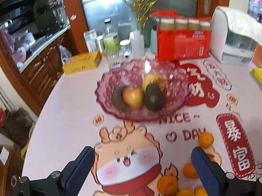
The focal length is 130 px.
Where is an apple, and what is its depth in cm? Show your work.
Pixel: (133, 96)
Edge pixels: (122, 97), (142, 98)
Size in the image = √((142 - 122)² + (98 - 97)²) = 20 px
Actual size ≈ 5.5 cm
Distance from the camera = focal length · actual size / size in the image = 130 · 5.5 / 20 = 35.8 cm
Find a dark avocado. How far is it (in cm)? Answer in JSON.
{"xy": [154, 98], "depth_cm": 32.6}
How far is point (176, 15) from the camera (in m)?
0.422
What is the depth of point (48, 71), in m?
1.232
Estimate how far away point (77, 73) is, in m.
0.553
